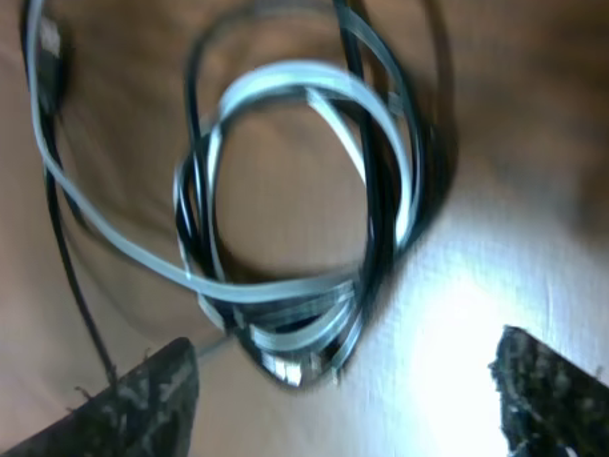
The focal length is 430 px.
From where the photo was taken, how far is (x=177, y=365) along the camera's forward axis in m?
0.097

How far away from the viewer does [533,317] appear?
127 millimetres

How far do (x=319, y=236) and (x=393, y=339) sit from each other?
47mm

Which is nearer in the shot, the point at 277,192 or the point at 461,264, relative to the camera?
the point at 461,264

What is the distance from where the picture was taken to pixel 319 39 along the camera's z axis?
14.8cm

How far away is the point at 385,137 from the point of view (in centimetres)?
14.1

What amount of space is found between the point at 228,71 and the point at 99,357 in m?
0.213

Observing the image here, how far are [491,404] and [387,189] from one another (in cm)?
8.0

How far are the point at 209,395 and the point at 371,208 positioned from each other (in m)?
0.145

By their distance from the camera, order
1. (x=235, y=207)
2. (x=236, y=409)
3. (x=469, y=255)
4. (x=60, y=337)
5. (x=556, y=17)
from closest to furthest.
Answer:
(x=556, y=17) < (x=469, y=255) < (x=235, y=207) < (x=236, y=409) < (x=60, y=337)

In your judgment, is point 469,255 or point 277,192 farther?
point 277,192

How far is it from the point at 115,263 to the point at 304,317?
132mm

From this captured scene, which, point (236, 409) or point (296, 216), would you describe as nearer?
point (296, 216)

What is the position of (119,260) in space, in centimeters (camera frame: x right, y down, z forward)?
(-10.3, 1.8, 25.1)

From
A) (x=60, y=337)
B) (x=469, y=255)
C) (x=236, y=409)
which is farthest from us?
(x=60, y=337)

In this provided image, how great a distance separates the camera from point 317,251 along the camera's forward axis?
0.552 ft

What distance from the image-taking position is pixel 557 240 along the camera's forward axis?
11.8 centimetres

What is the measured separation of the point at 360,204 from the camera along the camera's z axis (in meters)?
0.153

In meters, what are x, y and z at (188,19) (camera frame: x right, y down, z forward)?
(-0.048, -0.086, 0.180)

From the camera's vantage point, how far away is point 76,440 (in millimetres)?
67

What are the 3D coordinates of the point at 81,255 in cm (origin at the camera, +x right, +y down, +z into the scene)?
(-13.5, 1.6, 27.3)

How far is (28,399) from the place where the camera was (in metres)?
0.376

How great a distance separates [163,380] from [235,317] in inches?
4.45
